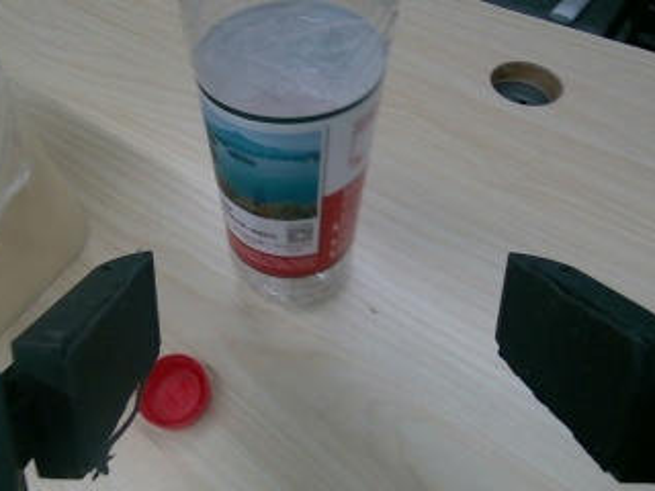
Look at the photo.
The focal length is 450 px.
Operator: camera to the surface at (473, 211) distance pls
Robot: 26.9 centimetres.
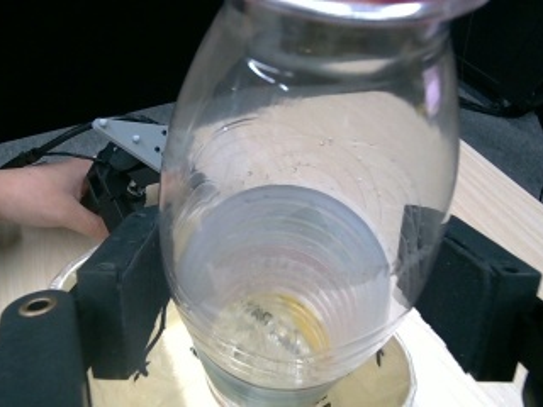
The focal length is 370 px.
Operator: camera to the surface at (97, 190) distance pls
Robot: 32.3 centimetres.
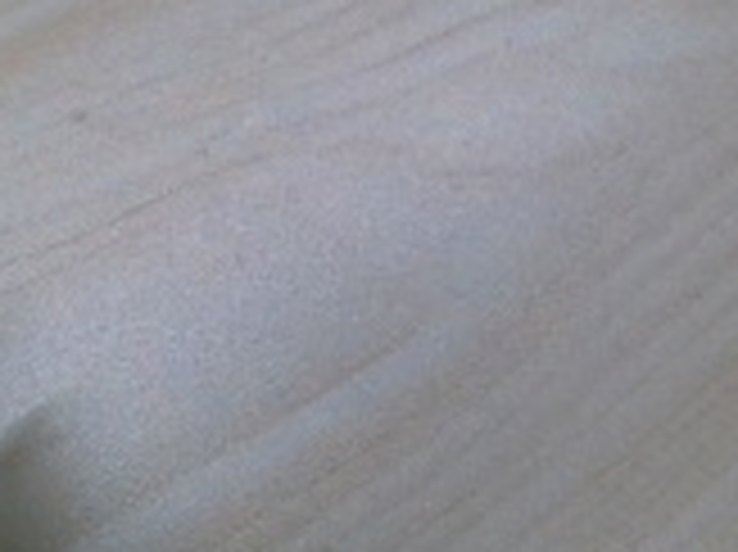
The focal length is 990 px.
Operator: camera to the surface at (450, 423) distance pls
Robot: 11.7 centimetres.
